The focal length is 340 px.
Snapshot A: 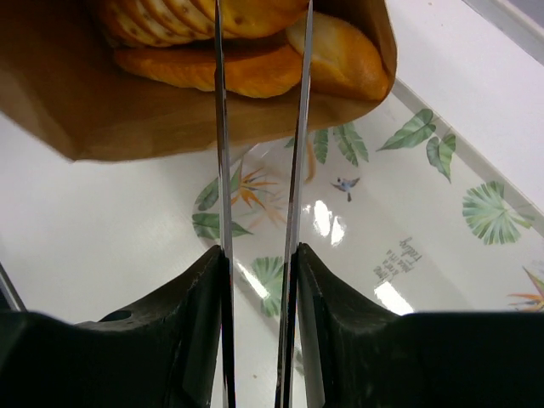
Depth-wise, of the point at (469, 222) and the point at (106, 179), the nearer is the point at (469, 222).
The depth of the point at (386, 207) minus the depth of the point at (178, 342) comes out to 0.321 metres.
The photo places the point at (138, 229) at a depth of 0.443 metres.
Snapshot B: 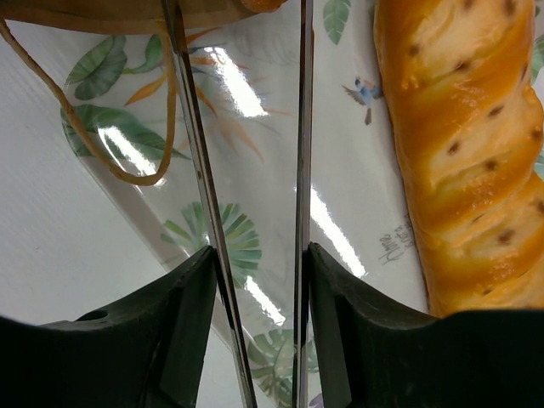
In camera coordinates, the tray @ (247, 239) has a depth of 0.240 metres.
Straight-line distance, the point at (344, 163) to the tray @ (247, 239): 0.086 metres.
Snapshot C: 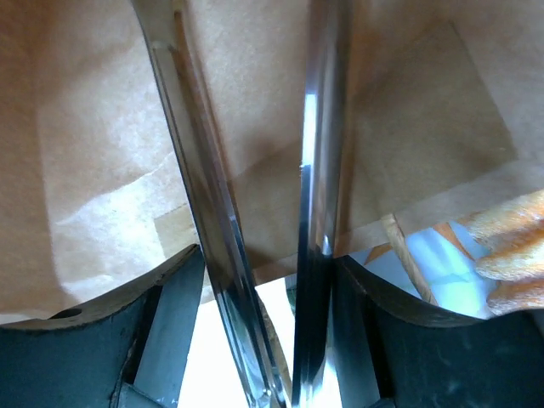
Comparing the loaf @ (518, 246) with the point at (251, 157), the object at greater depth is the point at (251, 157).
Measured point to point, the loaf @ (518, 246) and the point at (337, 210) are 0.062 metres apart.
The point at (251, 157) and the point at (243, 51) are 0.046 metres apart.
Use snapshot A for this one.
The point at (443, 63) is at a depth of 0.408 metres.
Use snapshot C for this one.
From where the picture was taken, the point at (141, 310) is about 0.083 metres away.
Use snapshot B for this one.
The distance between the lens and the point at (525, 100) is 0.187 metres.
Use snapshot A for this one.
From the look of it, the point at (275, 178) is 0.421 metres from the camera.
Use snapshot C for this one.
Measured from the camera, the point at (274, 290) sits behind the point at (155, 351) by 0.056 metres.
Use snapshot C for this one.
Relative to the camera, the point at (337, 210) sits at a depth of 0.137 metres.
